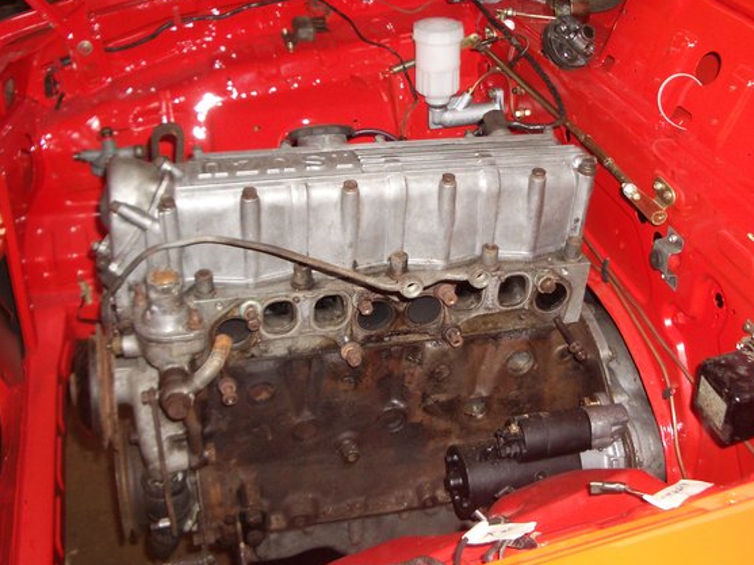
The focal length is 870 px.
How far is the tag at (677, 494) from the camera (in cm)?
51.1
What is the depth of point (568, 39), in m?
1.137
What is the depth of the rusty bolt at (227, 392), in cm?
83.8
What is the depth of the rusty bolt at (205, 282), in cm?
84.2
